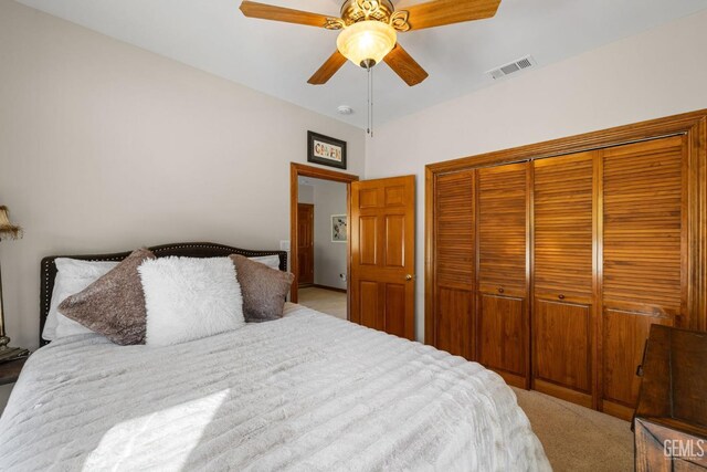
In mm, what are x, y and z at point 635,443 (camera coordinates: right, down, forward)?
(695, 512, 725)

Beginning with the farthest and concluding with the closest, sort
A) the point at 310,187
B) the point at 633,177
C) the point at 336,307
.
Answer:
the point at 310,187, the point at 336,307, the point at 633,177

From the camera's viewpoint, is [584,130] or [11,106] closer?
[11,106]

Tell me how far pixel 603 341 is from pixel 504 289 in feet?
2.43

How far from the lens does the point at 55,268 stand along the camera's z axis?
1.79m

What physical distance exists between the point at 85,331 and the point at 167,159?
1.31 metres

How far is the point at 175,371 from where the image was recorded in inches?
47.6

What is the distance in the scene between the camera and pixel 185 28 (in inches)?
77.5

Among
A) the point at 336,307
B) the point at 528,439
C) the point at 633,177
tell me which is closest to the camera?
the point at 528,439

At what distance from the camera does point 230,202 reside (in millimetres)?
2643

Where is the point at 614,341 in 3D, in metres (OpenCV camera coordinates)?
(1.88, 0.76, 2.12)

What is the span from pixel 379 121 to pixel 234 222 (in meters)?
2.08

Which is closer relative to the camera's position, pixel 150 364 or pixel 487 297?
pixel 150 364

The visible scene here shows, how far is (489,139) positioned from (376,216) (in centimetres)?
140

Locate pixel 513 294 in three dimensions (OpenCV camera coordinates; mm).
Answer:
(1404, 515, 2590)

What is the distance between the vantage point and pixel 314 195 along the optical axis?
7.45 metres

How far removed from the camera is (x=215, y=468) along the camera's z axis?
27.9 inches

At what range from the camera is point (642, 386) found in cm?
93

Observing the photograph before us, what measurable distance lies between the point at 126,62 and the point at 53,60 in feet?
1.29

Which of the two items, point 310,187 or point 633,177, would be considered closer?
point 633,177

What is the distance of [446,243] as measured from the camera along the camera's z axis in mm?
3047

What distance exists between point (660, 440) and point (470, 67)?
100 inches

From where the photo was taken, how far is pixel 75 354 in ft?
4.48
